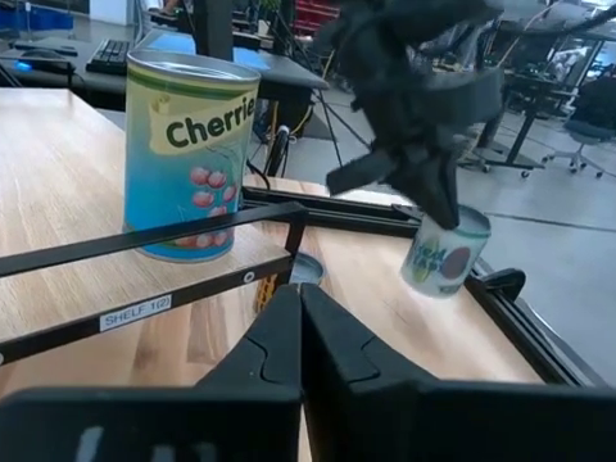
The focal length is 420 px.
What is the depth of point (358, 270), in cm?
55.3
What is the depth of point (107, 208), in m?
0.270
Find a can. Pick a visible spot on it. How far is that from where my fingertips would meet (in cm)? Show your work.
Where the fingertips would meet: pixel (297, 302), depth ≈ 10.9 cm
Can: pixel (445, 249), depth ≈ 42.4 cm
Forward = object depth − fingertip depth = 42.4 − 10.9 = 31.5 cm
Right of the fingertips ≈ 18.3 cm
Down from the fingertips ≈ -0.1 cm
Straight-line distance = √(forward² + right² + down²) = √(31.5² + 18.3² + (-0.1)²) = 36.4 cm
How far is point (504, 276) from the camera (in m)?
0.533
